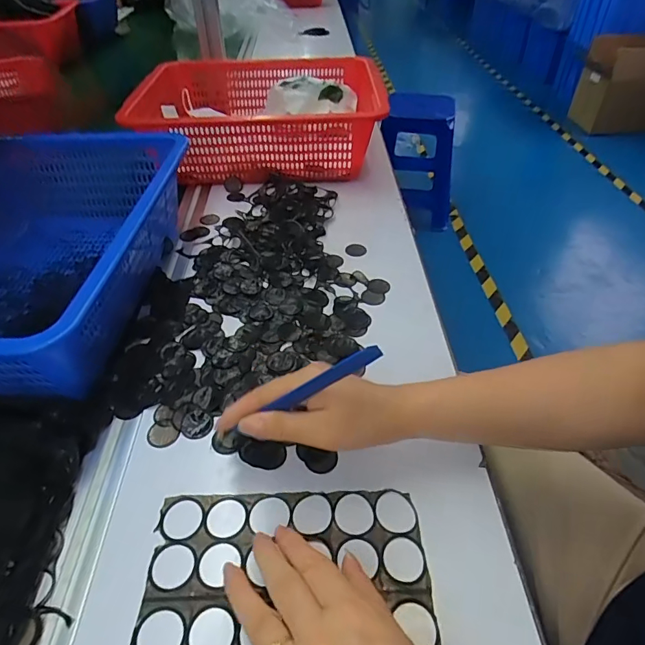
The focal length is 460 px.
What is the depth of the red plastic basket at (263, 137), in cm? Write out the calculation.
Endpoints: (115, 120), (388, 115)
Physical size ≈ 45.6 cm
Size in pixels = √((388 - 115)² + (120 - 115)²) = 273 px
Depth = focal length × physical size / size in pixels = 460 × 45.6 / 273 = 76.8 cm
